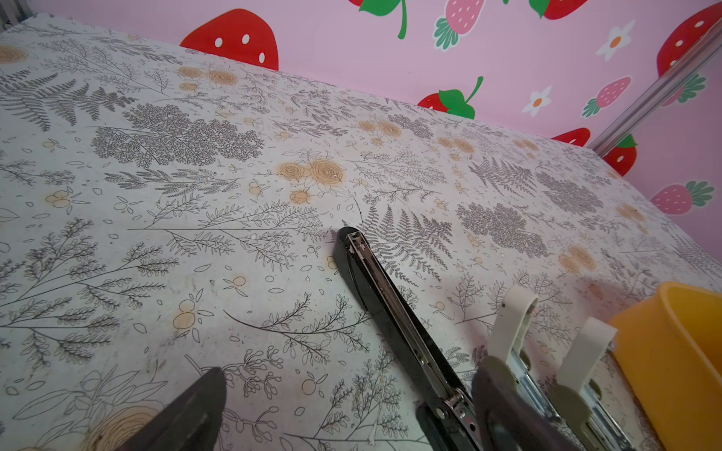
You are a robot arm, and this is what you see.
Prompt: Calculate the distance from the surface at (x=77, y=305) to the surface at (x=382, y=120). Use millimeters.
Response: A straight line from the surface at (x=77, y=305) to the surface at (x=382, y=120) would be 418 mm long.

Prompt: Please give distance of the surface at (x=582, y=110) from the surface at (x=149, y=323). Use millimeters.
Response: A string stretched from the surface at (x=582, y=110) to the surface at (x=149, y=323) would measure 897 mm.

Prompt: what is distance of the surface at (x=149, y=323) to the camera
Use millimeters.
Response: The surface at (x=149, y=323) is at a depth of 166 mm.

